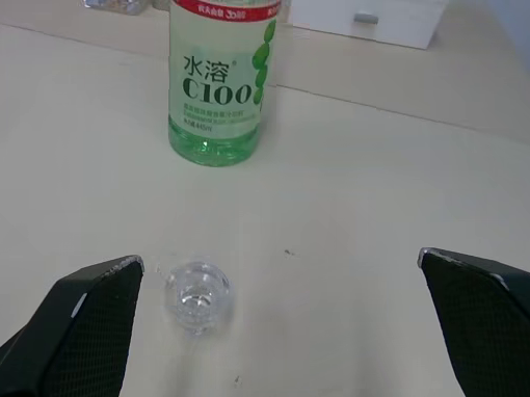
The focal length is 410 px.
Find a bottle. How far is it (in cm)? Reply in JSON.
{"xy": [220, 28], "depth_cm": 21.0}
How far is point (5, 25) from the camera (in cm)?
35.7
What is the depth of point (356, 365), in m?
0.19
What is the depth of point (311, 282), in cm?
21.6
